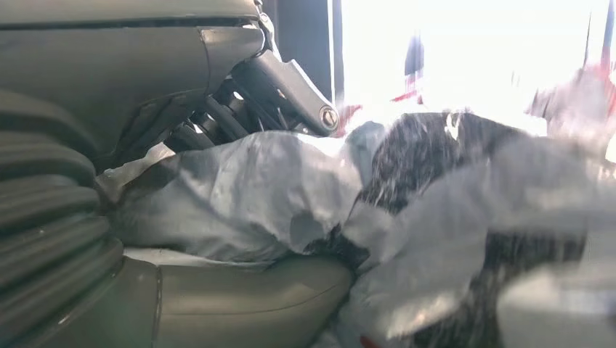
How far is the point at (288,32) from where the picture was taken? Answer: 12.3 in.
